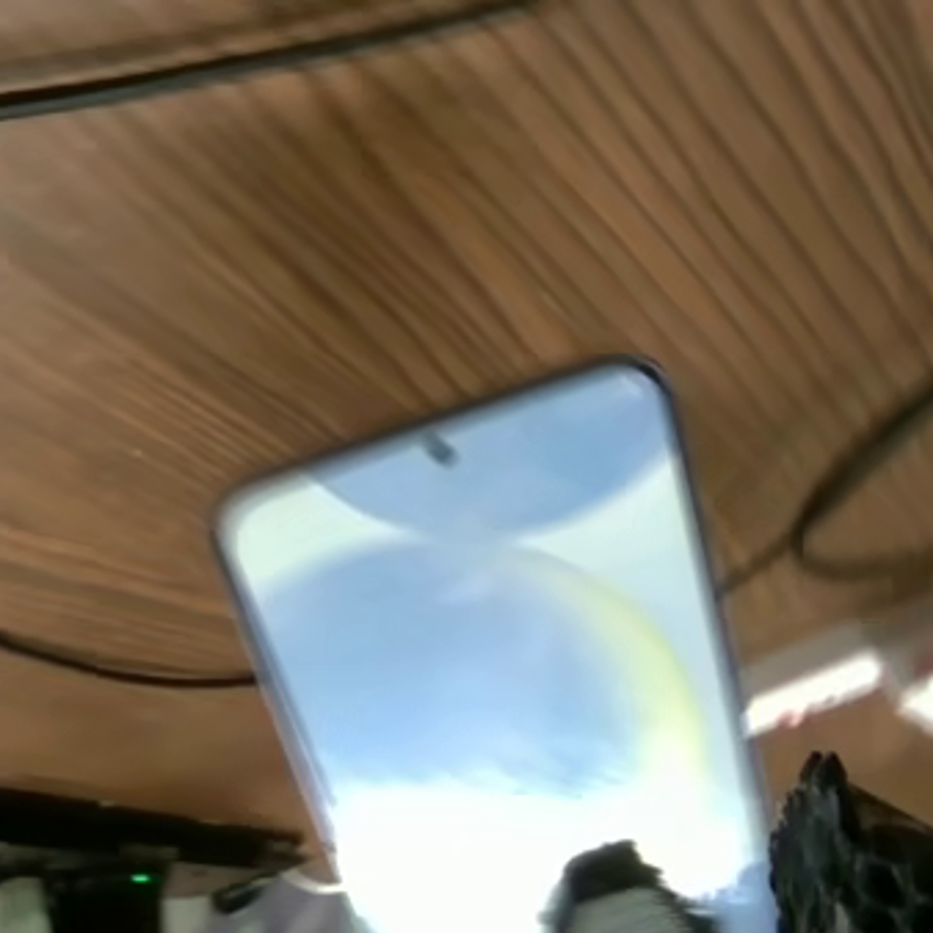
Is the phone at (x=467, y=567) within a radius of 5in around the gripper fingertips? Yes.
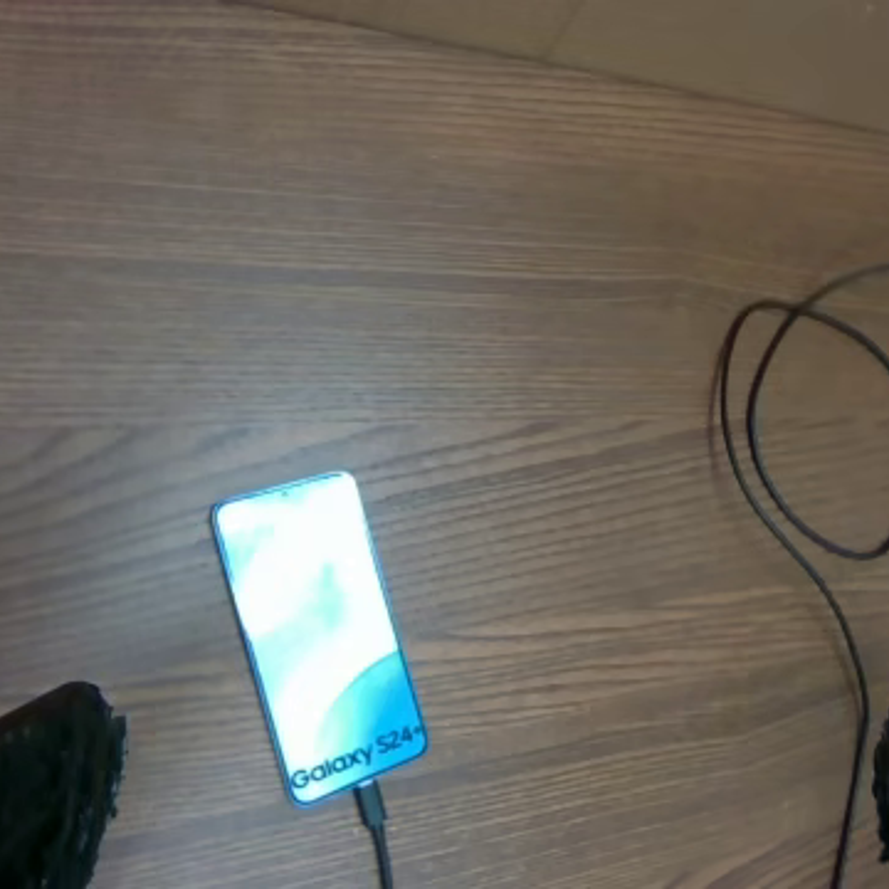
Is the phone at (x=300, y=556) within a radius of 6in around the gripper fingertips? No.
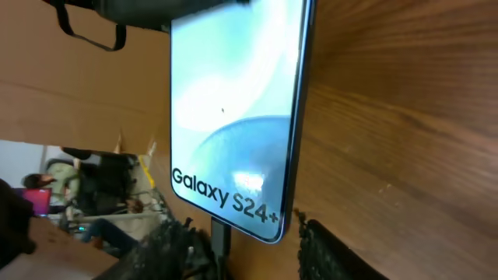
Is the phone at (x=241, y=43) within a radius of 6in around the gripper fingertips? Yes.
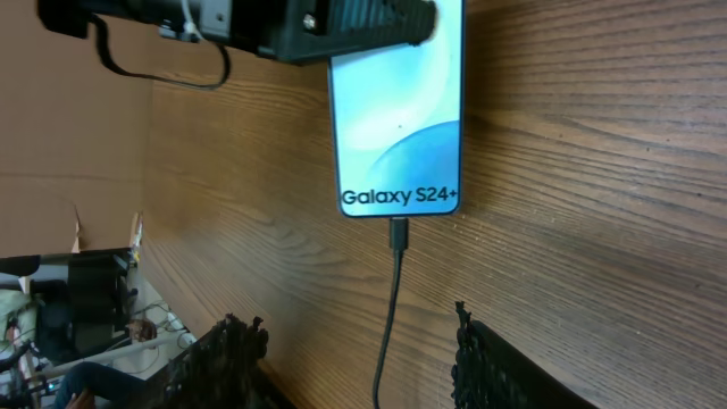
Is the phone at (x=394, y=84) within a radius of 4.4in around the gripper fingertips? No.
